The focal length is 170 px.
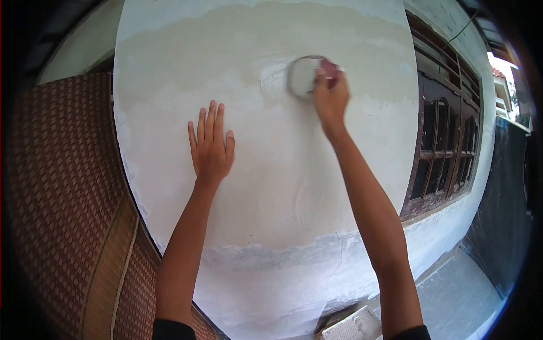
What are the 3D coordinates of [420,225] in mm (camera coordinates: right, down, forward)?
(738, 252, 590)

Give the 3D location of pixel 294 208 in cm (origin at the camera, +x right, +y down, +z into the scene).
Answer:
(6.2, 9.1, 46.0)

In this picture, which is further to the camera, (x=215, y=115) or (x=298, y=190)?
(x=298, y=190)

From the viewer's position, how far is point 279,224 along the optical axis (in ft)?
1.556

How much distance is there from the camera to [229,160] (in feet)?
1.202

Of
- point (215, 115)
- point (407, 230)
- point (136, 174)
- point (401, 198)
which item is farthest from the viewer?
point (407, 230)

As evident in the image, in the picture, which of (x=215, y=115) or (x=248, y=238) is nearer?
(x=215, y=115)

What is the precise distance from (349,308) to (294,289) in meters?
0.747

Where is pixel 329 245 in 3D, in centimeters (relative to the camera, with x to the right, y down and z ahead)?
(20.1, 24.5, 53.7)

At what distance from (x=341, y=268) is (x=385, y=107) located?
0.621m

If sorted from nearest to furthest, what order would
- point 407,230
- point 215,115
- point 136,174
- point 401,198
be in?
1. point 215,115
2. point 136,174
3. point 401,198
4. point 407,230

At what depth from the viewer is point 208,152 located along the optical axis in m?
0.349

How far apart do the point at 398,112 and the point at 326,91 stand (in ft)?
0.995

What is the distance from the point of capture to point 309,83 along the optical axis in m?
0.309

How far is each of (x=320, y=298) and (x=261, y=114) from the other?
0.899 m

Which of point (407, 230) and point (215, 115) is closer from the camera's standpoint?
point (215, 115)

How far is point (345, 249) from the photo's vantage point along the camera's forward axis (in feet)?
1.828

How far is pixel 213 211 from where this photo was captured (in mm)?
440

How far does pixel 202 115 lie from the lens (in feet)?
1.101

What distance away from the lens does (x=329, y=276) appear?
24.42 inches

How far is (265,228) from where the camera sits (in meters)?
0.475

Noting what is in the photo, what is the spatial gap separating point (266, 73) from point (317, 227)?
44.1cm

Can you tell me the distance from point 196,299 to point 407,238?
108.2cm
